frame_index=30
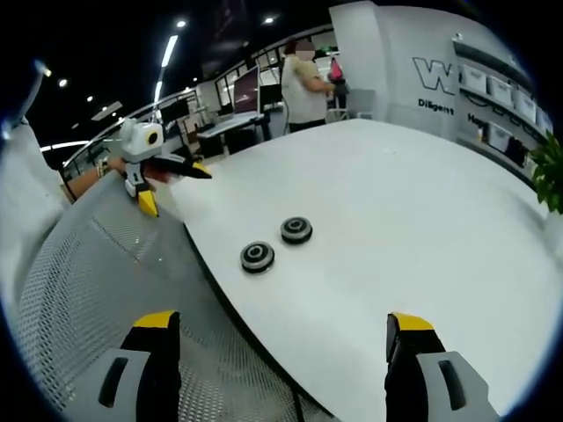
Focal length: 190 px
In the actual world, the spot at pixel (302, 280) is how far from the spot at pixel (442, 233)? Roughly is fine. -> Best guess: 9 inches.
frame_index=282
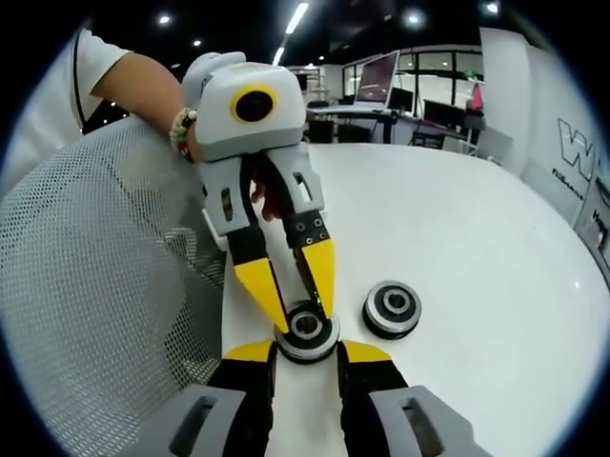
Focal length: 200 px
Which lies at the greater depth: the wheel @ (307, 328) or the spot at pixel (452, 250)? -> My answer is the spot at pixel (452, 250).
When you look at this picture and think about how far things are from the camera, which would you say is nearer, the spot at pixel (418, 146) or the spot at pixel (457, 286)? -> That would be the spot at pixel (457, 286).
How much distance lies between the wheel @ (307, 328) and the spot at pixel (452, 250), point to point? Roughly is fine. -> Somewhere around 7 inches.
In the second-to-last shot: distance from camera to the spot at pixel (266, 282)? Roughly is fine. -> About 8 inches.
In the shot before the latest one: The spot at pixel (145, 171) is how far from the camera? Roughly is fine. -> It's about 11 inches away.
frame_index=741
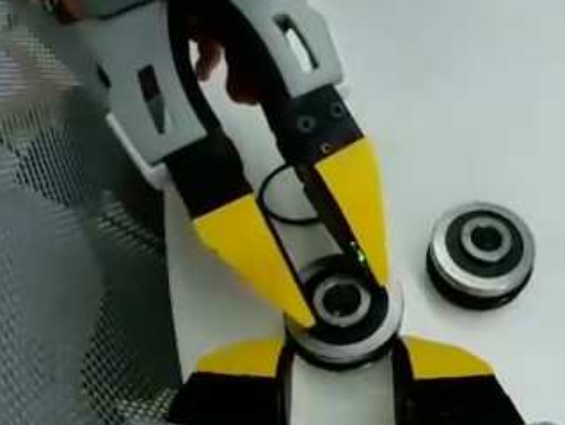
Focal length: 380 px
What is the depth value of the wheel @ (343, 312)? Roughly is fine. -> Its depth is about 5 inches.
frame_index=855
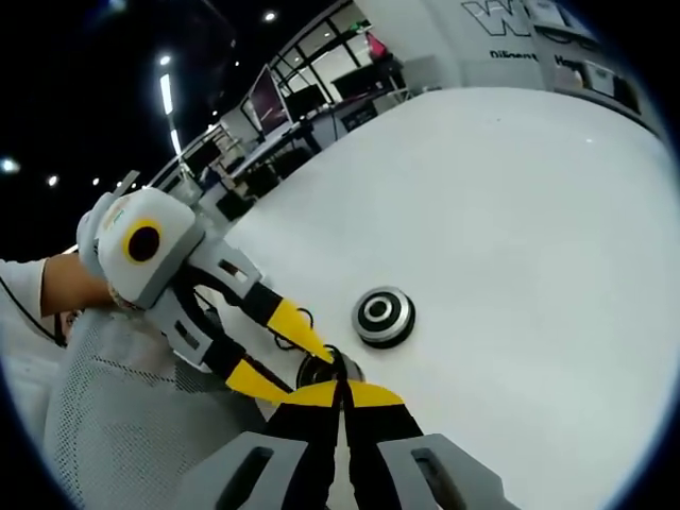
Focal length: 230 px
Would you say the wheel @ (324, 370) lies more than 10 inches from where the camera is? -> no
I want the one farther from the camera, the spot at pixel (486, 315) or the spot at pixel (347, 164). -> The spot at pixel (347, 164) is the more distant one.
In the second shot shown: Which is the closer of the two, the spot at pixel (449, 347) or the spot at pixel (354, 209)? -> The spot at pixel (449, 347), it seems.
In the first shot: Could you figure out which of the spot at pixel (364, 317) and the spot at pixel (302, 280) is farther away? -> The spot at pixel (302, 280), by depth.
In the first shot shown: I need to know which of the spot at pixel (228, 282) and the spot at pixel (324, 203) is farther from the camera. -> The spot at pixel (324, 203) is the more distant one.
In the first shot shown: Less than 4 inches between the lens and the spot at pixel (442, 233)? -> no
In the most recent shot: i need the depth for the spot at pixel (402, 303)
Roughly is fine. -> 6 inches from the camera.
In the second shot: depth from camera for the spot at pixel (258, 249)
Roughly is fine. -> Its depth is about 5 inches.
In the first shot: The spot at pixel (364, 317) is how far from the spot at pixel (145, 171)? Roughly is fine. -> Roughly 17 inches in a straight line.
